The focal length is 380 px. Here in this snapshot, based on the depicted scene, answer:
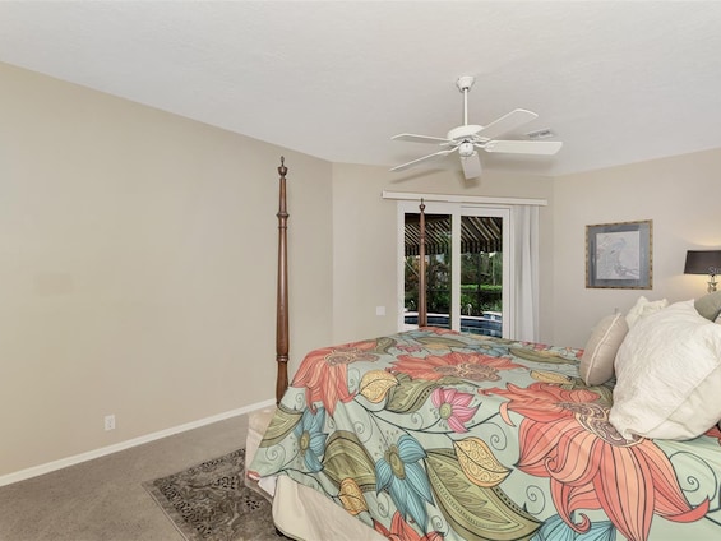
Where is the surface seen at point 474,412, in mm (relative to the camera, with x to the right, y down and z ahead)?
(437, 551, 1496)

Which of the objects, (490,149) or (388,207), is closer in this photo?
(490,149)

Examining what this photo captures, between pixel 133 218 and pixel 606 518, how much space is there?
3.22 m

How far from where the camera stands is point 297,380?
2.09 metres

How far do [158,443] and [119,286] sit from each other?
1.25 m

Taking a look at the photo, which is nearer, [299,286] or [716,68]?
[716,68]

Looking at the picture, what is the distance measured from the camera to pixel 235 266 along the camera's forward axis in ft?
11.5

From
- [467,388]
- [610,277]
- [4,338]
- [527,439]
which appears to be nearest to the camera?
[527,439]

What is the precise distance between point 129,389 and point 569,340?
4.99 m

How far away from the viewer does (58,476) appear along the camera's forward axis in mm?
2400

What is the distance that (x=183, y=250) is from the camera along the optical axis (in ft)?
10.4

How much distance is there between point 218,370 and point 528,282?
3.86 m

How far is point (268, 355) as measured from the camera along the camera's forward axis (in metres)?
3.79

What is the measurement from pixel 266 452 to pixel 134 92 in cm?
263

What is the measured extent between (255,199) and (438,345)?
2242 mm

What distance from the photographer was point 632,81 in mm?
2621

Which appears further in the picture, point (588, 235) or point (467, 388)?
point (588, 235)

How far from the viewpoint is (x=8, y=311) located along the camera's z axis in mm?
2329

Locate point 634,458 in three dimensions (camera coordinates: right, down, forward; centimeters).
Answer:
(81, 56, 116)

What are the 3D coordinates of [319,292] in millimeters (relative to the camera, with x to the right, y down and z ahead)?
(-460, 248, 4223)

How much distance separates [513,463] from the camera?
4.43ft

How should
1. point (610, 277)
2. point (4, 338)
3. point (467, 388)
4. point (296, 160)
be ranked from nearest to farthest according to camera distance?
point (467, 388), point (4, 338), point (296, 160), point (610, 277)

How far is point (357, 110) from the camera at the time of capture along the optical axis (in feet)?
9.98
